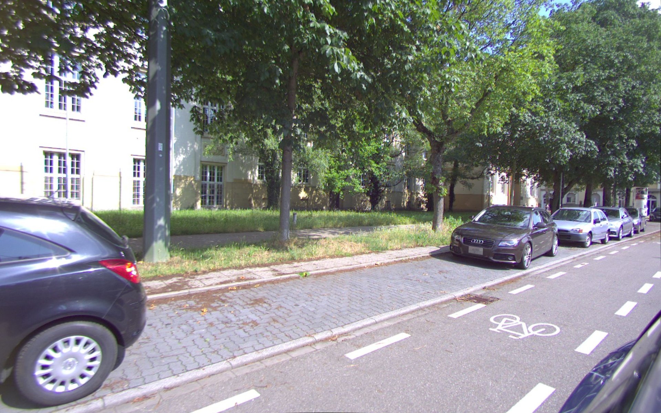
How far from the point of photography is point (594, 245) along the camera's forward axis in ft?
40.8

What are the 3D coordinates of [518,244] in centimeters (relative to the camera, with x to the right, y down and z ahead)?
(442, 92, 783)

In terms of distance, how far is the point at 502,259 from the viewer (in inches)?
309

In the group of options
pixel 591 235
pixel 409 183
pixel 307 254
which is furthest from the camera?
pixel 409 183

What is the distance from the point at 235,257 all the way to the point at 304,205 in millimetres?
24847

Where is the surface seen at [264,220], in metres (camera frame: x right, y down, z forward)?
(-2.56, 0.70, 14.27)

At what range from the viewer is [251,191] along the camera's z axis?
87.6 feet

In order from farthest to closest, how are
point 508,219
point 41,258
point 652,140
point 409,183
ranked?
point 409,183
point 652,140
point 508,219
point 41,258

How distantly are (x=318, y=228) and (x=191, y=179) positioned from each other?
1358 centimetres

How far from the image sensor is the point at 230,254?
7.13 metres

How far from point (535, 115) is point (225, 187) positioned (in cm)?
2000

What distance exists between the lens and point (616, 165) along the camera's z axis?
18528 mm

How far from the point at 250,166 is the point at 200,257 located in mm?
20139

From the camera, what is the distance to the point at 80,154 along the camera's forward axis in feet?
66.0

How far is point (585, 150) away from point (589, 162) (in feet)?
4.69

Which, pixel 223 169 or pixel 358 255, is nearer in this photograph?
pixel 358 255

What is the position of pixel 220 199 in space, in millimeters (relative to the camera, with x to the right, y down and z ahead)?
(-7911, -208, 25684)

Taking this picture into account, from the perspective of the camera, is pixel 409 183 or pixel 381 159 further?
pixel 409 183

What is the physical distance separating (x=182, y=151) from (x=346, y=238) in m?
16.8

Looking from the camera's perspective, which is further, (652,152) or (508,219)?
(652,152)

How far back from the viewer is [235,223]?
12.5 m

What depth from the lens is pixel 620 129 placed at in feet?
60.6

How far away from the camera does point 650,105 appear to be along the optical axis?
697 inches
